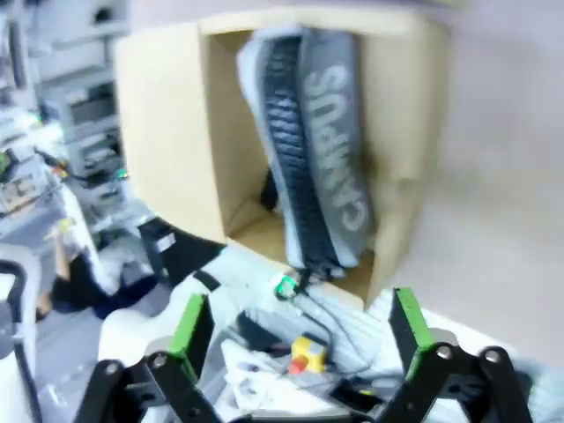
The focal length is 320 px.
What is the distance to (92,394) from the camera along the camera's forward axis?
77mm

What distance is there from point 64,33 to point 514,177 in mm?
3973

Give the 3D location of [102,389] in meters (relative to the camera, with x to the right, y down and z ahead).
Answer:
(-0.056, 0.053, 0.080)

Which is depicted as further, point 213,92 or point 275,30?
point 213,92

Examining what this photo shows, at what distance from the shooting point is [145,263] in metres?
2.179

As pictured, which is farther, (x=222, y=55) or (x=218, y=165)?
(x=218, y=165)

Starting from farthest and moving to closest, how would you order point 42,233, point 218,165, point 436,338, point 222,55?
point 42,233
point 218,165
point 222,55
point 436,338

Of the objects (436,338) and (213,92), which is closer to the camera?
(436,338)

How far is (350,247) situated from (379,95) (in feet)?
0.442

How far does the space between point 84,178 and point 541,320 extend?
6.371 ft

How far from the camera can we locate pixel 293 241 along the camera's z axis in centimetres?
25.9

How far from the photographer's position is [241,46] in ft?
0.921

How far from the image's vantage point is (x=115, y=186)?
1930 millimetres

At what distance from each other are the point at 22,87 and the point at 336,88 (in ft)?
5.851

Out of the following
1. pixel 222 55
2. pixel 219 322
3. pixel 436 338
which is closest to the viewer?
pixel 436 338

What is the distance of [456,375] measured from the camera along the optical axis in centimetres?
8.1

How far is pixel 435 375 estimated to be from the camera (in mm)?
80

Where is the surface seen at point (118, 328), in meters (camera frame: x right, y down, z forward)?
(-0.272, 0.183, 0.467)

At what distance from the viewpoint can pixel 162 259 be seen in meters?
1.885

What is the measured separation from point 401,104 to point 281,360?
73.4cm

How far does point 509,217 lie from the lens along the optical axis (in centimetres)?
22.8

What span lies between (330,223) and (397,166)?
6.7 centimetres

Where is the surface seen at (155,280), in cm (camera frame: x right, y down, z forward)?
(-110.1, 54.5, 262.1)
